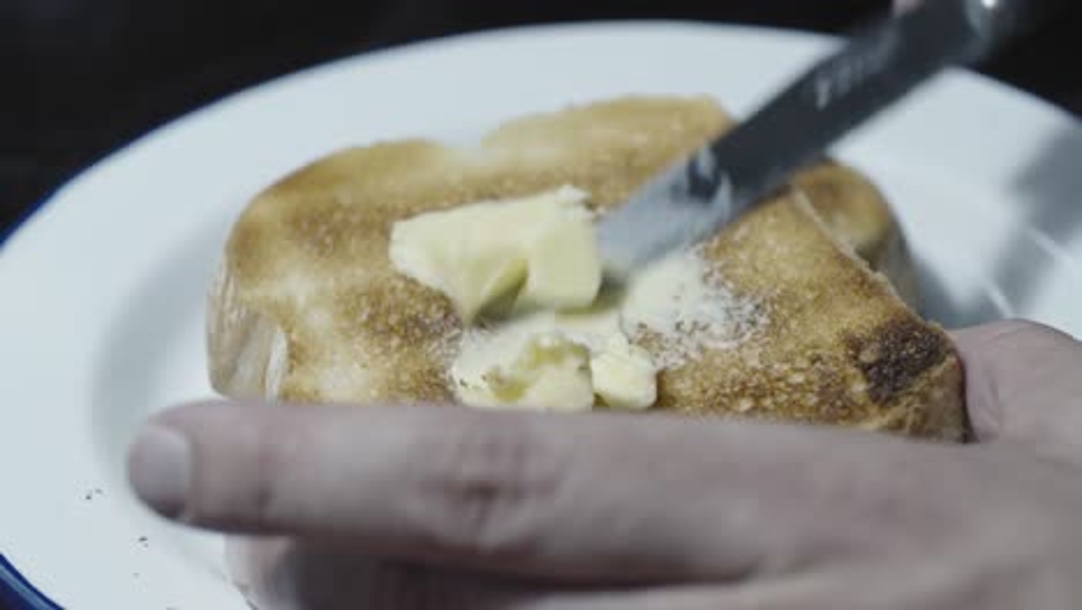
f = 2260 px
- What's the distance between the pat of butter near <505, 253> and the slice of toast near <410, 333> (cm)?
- 2.0 cm
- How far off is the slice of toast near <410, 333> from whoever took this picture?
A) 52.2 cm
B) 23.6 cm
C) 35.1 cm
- C) 35.1 cm
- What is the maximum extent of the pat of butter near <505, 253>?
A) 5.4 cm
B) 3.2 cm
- B) 3.2 cm
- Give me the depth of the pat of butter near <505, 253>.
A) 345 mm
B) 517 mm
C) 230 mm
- A) 345 mm
